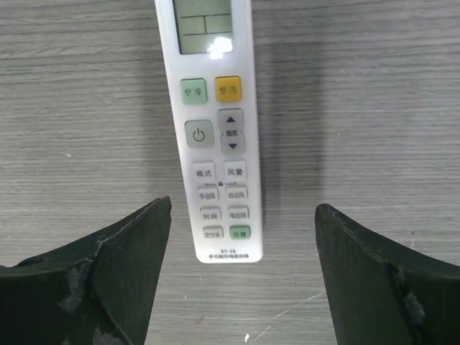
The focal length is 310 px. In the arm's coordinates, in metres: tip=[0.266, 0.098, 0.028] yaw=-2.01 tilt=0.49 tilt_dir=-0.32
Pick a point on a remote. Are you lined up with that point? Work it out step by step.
Remote: at (204, 25)
Going straight down, the gripper lands at: (241, 208)
Gap right in the picture ≈ -0.014 m
Gap up in the picture ≈ 0.080 m
Picture right, in the arm's axes = (cos(yaw), sin(yaw)) = (cos(-2.01), sin(-2.01)) = (-0.425, -0.905)
Picture up, in the arm's axes = (-sin(yaw), cos(yaw)) = (0.905, -0.425)
Move = gap right × picture right + gap up × picture up = -0.014 × (-0.425, -0.905) + 0.080 × (0.905, -0.425) = (0.078, -0.021) m
Goal = tip + move = (0.266, 0.098) + (0.078, -0.021) = (0.344, 0.077) m
Distance to move = √(0.078² + (-0.021)²) = 0.081 m
Lined up (within 0.02 m)? 0.081 ≥ 0.02, so no
